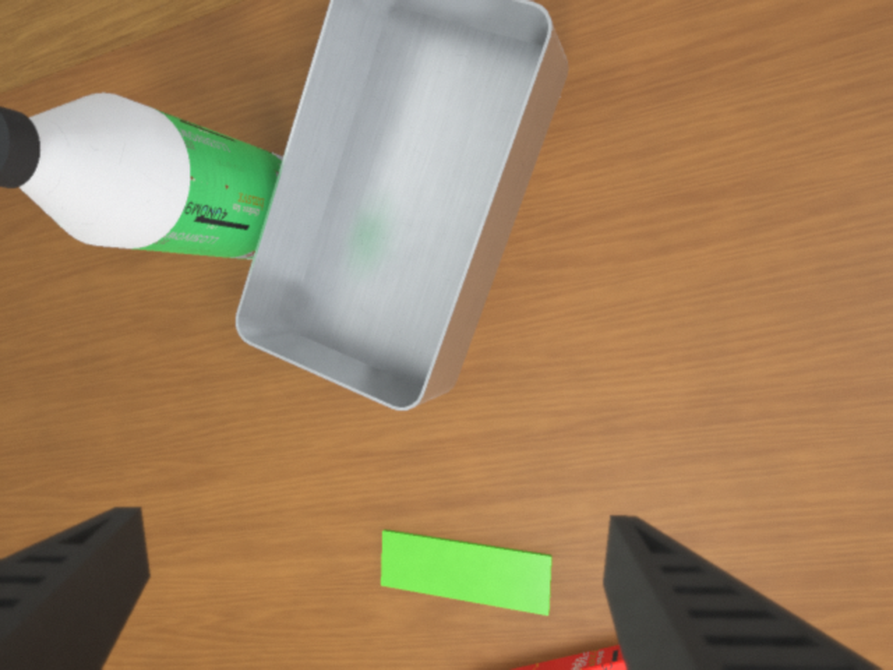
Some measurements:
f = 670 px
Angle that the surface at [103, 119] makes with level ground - 61°
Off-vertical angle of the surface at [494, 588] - 90°
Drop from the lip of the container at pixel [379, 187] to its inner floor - 5.6 cm
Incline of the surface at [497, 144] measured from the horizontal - 0°
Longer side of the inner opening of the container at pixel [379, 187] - 20.3 cm
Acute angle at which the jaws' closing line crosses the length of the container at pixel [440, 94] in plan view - 71°
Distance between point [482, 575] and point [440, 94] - 27.9 cm
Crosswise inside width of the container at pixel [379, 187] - 11.3 cm
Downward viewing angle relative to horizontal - 72°
